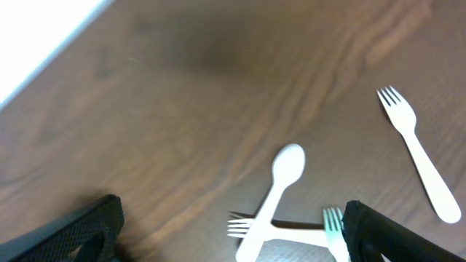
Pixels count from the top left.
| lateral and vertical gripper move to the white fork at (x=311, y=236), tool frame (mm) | right: 96, then down: 164 |
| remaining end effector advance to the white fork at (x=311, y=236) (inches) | 5 |
